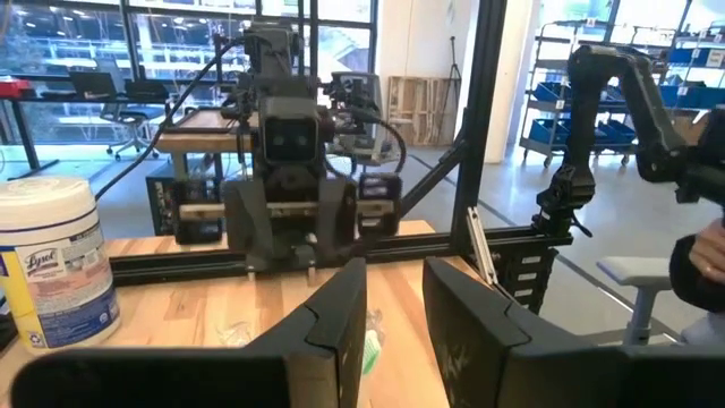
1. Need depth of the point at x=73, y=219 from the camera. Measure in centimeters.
Estimated at 42.6 cm.
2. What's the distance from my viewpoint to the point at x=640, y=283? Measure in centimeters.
Around 84.9 cm.
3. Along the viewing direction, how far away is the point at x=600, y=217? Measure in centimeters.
Its depth is about 337.2 cm.
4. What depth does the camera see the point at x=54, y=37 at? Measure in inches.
Estimated at 146.4 in.
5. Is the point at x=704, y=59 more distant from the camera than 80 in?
yes
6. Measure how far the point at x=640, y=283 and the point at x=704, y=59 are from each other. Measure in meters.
Roughly 5.429 m in a straight line.
